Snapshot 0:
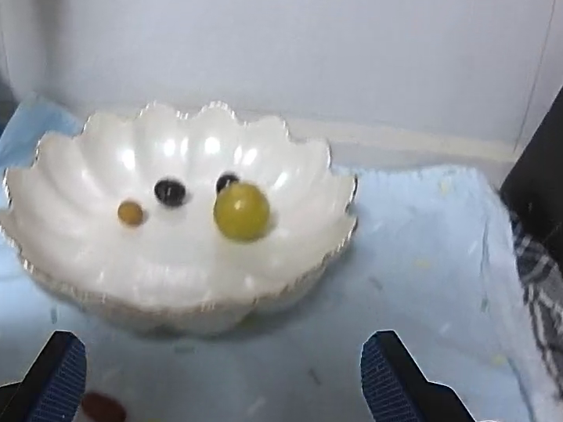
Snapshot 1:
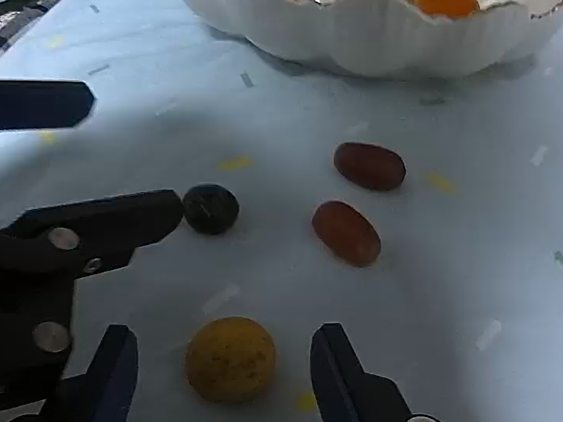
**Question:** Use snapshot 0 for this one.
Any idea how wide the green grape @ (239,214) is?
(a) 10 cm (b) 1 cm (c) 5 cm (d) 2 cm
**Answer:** (c) 5 cm

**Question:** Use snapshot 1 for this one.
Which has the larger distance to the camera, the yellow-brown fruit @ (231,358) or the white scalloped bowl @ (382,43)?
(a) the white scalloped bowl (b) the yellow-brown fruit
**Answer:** (a) the white scalloped bowl

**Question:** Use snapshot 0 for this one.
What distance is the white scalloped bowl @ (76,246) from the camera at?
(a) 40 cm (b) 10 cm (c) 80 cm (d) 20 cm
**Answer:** (a) 40 cm

